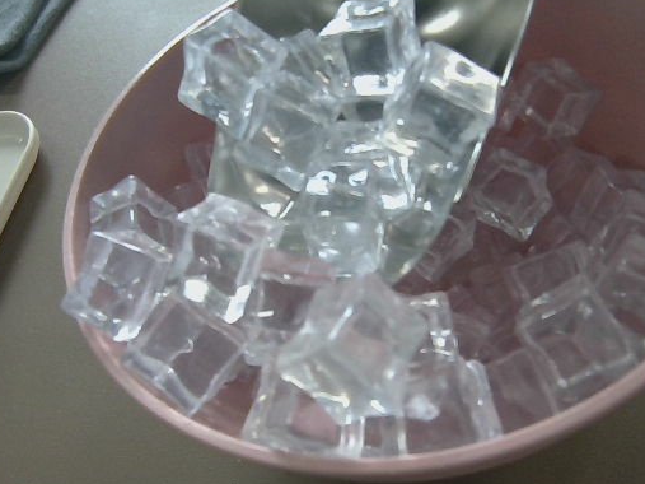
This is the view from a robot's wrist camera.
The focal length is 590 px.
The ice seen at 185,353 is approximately 2.8 cm in width.
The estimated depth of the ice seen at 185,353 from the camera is 15.9 cm.
